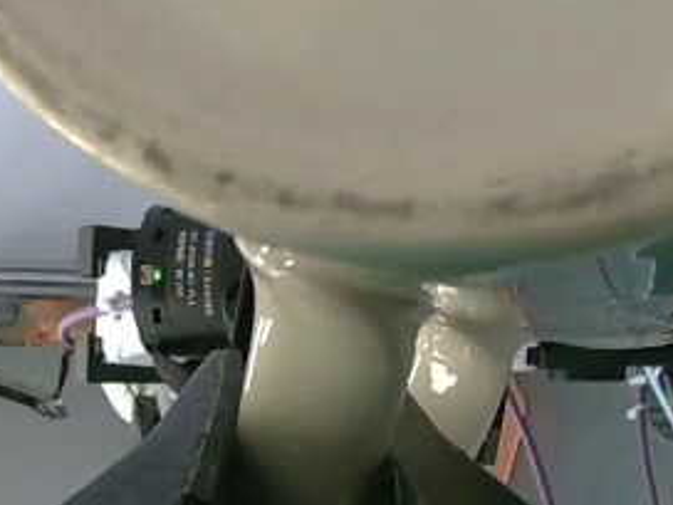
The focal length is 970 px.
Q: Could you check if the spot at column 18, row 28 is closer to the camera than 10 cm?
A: yes
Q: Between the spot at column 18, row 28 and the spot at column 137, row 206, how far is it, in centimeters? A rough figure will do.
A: 88 cm
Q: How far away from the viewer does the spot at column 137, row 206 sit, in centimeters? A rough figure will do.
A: 94 cm
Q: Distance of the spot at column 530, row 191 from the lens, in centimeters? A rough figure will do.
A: 7 cm
